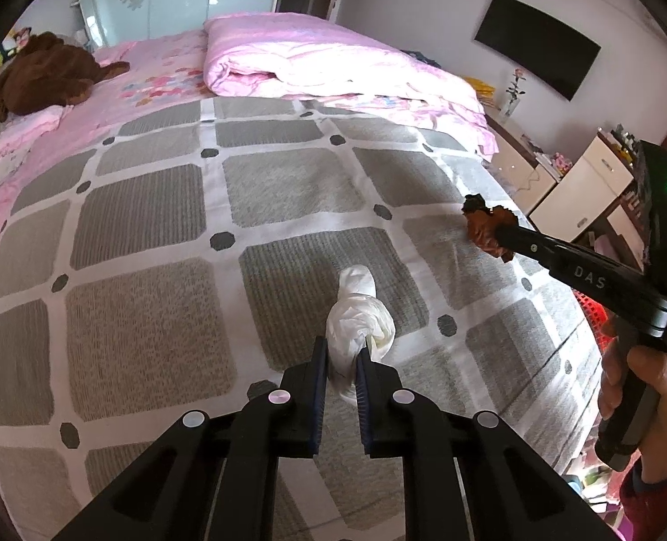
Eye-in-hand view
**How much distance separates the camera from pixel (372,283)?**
6.2 inches

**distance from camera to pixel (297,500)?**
3.9 inches

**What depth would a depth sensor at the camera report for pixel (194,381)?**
4.7 inches

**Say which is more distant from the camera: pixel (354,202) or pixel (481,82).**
pixel (481,82)

